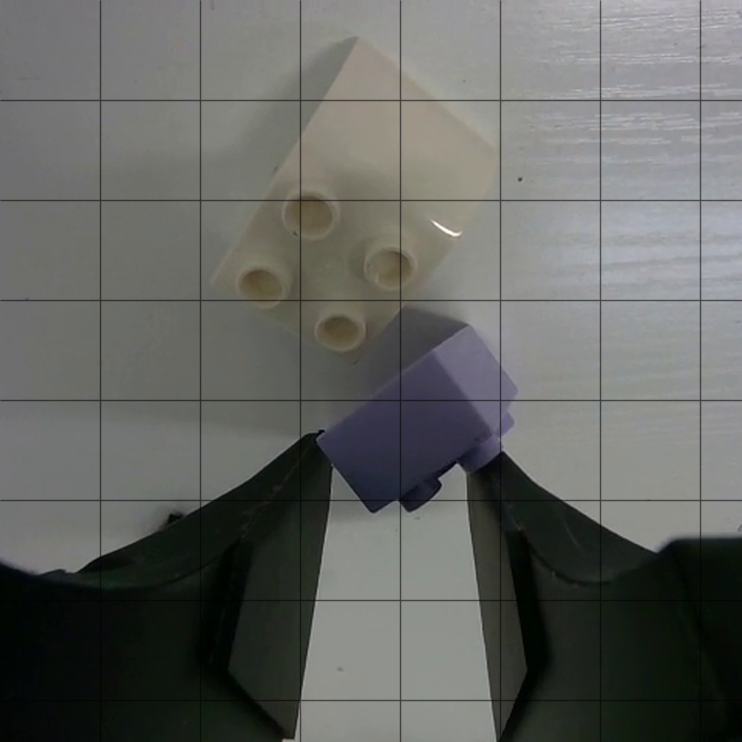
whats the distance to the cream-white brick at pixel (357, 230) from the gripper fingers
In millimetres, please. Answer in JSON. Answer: {"result_mm": 62}
